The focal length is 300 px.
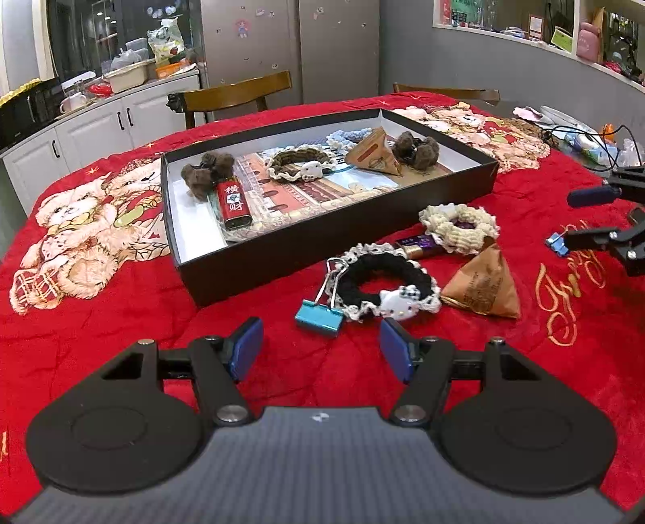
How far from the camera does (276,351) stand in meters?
0.169

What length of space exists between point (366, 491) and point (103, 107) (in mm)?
1836

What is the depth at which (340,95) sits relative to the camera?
1.431 m

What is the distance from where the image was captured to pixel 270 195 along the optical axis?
289 mm

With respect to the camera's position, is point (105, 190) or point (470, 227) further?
point (105, 190)

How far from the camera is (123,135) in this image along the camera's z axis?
131.1cm

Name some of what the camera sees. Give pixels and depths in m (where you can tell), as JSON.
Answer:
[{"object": "cream scrunchie", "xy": [460, 228], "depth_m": 0.238}, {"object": "teal binder clip", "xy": [319, 319], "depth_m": 0.176}, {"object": "brown pyramid packet", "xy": [482, 288], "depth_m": 0.171}, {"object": "black box", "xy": [403, 210], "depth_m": 0.237}, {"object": "red lighter", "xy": [235, 204], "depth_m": 0.254}, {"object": "black cat scrunchie", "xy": [383, 282]}]

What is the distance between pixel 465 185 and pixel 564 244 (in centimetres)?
11.4

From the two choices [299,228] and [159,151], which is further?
[159,151]

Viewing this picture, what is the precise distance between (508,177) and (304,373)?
13.61 inches

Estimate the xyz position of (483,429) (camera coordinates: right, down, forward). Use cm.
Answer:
(3.4, 3.7, 4.9)

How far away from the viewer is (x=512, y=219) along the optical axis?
0.261 metres

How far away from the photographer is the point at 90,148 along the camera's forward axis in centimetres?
124.1

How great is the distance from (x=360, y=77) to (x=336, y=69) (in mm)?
153

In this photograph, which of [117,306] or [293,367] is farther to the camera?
[117,306]

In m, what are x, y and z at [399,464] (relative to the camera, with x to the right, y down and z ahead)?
(0.014, 0.039, 0.044)

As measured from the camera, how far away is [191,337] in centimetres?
17.5

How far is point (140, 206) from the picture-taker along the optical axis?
29.5 centimetres
